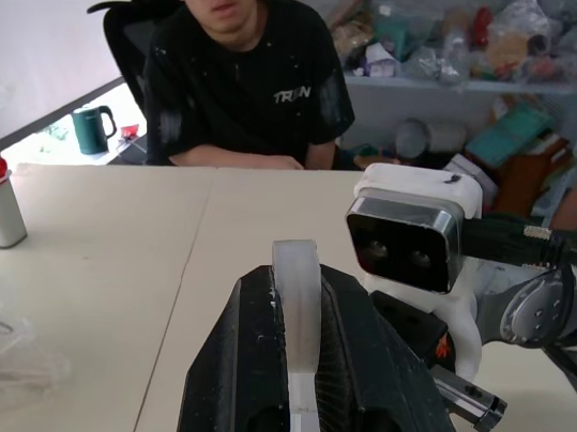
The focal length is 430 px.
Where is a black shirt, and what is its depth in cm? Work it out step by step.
Location: (274, 98)
Edges: (145, 78), (342, 77)
Size in the image = √((342 − 145)² + (78 − 77)²) = 197 px
Physical size ≈ 43.9 cm
Distance = focal length × physical size ÷ size in the image = 430 × 43.9 ÷ 197 = 95.8 cm
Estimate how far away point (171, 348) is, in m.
0.416
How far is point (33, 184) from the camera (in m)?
0.700
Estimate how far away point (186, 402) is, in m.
0.063
